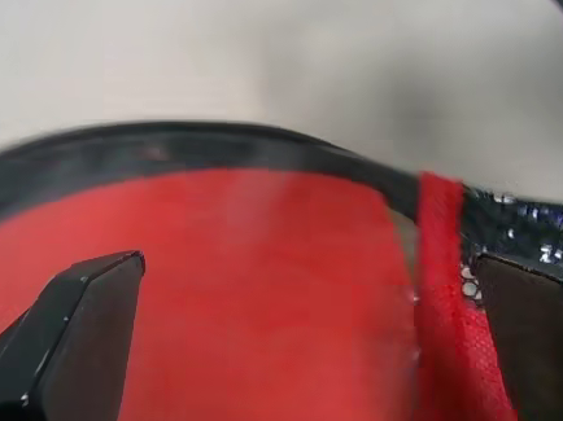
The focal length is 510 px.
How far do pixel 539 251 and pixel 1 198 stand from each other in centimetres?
18.7

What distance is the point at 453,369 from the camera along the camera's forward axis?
0.386ft

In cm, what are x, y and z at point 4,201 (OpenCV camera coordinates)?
(-10.7, -0.3, 19.4)

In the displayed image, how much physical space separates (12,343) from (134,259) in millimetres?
34

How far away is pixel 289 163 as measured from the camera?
20.0cm

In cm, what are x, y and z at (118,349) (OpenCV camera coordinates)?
(-2.7, 2.3, 8.4)

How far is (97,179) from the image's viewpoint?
7.92 inches

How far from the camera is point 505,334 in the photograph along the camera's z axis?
9.1cm

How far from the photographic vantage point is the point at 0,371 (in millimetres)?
60

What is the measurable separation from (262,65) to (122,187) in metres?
0.112

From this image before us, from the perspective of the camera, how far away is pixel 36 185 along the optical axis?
0.656ft

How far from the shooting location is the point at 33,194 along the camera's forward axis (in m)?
0.197

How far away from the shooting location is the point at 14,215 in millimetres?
189

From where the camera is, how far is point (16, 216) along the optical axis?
0.189 metres

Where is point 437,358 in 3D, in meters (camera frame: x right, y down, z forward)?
(0.037, 0.036, 0.123)
